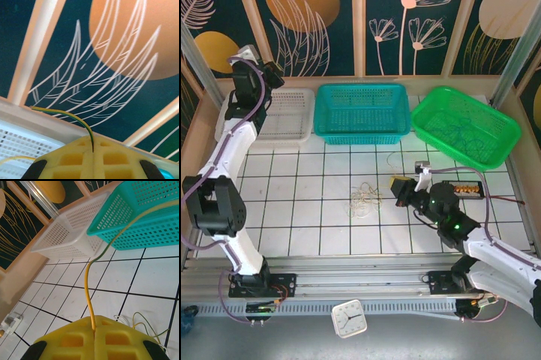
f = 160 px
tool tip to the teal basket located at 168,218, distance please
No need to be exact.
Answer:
roughly 10 inches
